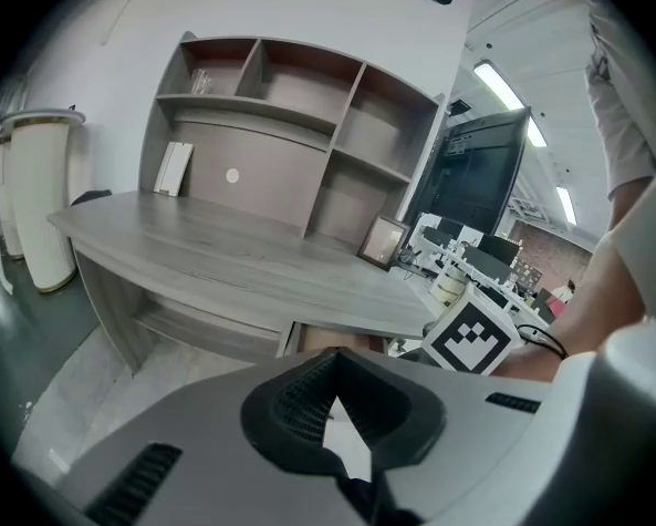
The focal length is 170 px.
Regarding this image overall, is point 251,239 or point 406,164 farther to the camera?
point 406,164

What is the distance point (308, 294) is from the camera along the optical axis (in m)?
0.258

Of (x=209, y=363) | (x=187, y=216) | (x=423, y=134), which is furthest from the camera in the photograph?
(x=209, y=363)

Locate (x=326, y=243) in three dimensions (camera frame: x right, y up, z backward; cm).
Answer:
(-0.4, 6.6, -54.6)

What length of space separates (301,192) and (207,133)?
0.423 meters

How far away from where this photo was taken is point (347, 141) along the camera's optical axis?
1.618ft

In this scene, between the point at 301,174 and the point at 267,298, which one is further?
the point at 301,174

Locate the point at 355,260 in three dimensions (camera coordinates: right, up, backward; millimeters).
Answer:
(81, 6, -481)

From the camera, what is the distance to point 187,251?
0.783ft

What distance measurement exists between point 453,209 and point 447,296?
2.122 metres

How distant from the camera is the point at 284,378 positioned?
70 millimetres

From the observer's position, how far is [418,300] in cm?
37.5

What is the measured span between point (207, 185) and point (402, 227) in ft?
2.323

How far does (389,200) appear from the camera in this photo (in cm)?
55.3

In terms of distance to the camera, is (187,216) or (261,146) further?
(261,146)

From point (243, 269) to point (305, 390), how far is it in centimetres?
23.0

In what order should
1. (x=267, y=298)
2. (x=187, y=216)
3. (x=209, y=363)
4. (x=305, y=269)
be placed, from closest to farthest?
1. (x=267, y=298)
2. (x=305, y=269)
3. (x=187, y=216)
4. (x=209, y=363)

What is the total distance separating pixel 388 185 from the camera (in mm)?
557

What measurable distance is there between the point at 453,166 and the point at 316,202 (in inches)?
35.59

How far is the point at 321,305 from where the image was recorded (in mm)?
244

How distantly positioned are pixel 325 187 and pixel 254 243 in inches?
13.38

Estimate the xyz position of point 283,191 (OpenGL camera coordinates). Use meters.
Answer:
(-0.158, 0.256, -0.555)

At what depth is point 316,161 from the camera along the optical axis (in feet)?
1.694
